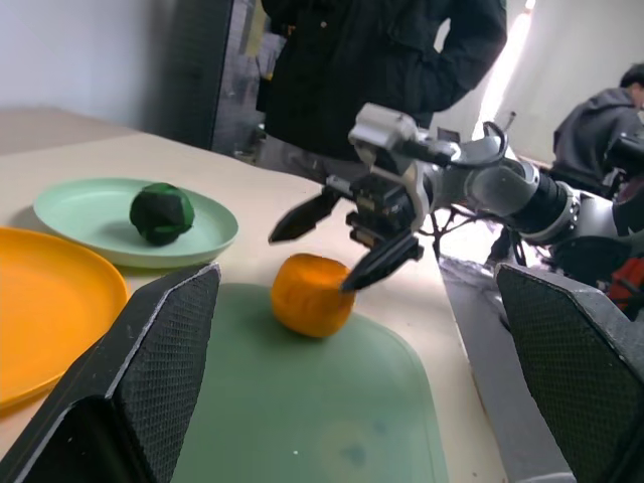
The gripper's maximum opening is 2 cm. Is the dark green-and-black ball narrow enough to go between the fingers?
no
For the dark green-and-black ball to end up at the yellow plate located at column 63, row 294, does it shift right or left?
left
Toward the yellow plate located at column 63, row 294, does the dark green-and-black ball need to move up or down in the image?
down
